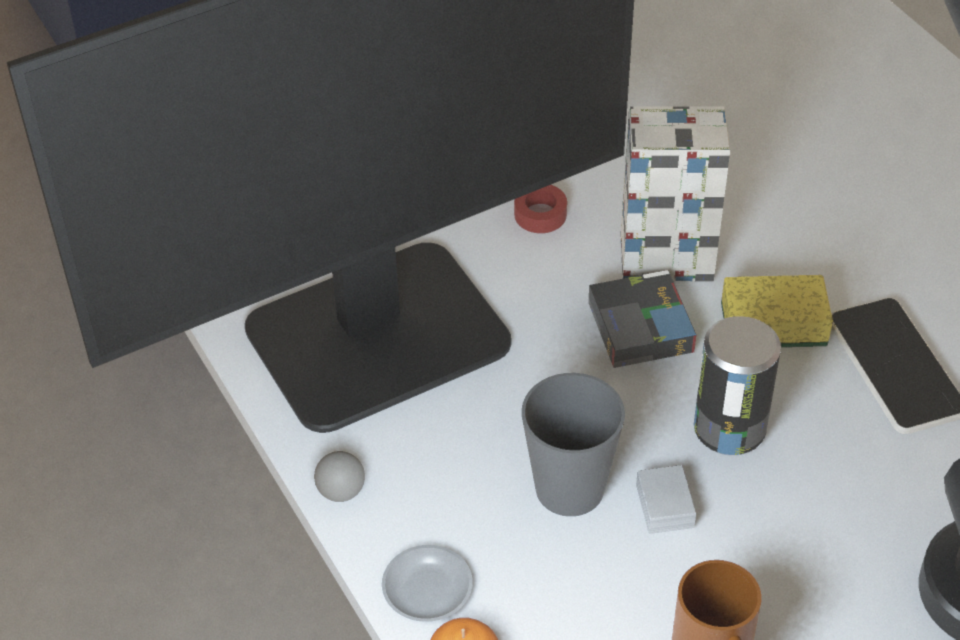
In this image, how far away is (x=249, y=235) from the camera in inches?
58.58

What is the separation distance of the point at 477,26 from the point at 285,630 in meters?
0.978

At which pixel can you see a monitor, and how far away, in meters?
(314, 174), 1.478 meters

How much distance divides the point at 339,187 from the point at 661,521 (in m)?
0.400

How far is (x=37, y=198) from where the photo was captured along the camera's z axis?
8.819ft

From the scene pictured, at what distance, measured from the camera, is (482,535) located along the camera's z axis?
1518 millimetres

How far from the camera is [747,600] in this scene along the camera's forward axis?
140.8cm

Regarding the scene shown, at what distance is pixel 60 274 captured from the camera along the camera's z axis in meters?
2.579

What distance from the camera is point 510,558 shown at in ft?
4.926

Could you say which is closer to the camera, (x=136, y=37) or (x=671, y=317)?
(x=136, y=37)

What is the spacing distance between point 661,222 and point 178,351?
102.5 cm

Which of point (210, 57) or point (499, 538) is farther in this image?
point (499, 538)

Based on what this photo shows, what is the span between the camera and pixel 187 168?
4.598 ft

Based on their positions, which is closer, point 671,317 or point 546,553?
point 546,553

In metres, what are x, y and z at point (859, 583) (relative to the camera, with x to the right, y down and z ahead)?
(0.322, 0.224, 1.480)

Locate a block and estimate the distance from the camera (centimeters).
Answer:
(665, 499), 151.3 centimeters

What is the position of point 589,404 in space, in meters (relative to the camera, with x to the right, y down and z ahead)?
(0.095, 0.073, 1.515)

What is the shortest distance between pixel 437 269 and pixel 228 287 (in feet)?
0.881

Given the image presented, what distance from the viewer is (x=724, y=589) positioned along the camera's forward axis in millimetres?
1422
